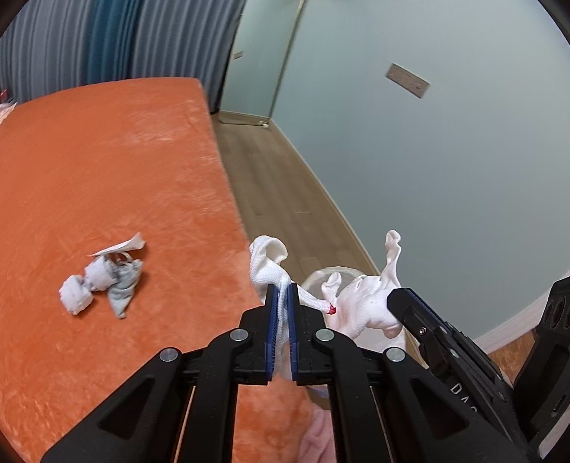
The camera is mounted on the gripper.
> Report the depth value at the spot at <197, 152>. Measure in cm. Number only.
60
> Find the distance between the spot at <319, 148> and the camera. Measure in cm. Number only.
144
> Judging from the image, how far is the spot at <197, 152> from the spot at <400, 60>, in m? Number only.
1.04
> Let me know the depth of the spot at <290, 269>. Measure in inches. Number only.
42
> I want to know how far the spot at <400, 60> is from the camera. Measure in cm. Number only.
78
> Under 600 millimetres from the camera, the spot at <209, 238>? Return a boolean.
True
